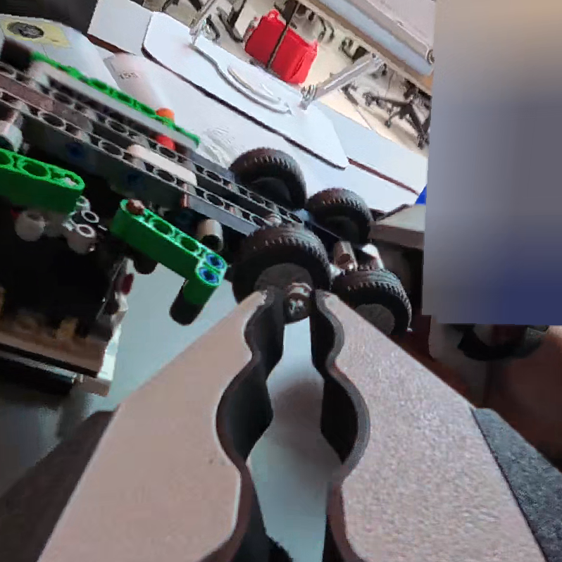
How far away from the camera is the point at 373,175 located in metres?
0.66

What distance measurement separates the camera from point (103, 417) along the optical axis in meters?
0.09

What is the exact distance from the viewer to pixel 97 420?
0.09 meters

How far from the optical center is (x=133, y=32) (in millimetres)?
566

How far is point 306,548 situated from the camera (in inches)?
7.90

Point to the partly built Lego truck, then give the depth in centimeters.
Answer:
(94, 153), 15.9 centimeters

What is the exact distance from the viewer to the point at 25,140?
6.13 inches

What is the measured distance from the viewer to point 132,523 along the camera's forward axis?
0.07 meters

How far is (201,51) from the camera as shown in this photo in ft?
2.04

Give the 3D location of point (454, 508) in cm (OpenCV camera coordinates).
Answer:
(2.4, 3.2, 7.4)
